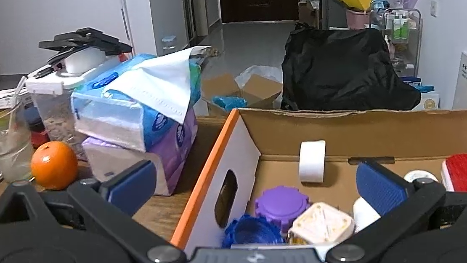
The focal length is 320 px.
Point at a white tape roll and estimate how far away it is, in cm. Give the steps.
Pixel: (311, 158)
Edge pixels: (310, 182), (312, 141)
Apparent span = sqrt((312 - 310)^2 + (182 - 141)^2) = 41 px
Actual span ≈ 4.4 cm
Depth = focal length * actual span / apparent span = 320 * 4.4 / 41 = 34.3 cm
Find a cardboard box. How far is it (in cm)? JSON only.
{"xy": [255, 152], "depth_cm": 36.2}
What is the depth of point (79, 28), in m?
2.578
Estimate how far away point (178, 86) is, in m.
0.339
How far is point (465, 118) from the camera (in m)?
0.318
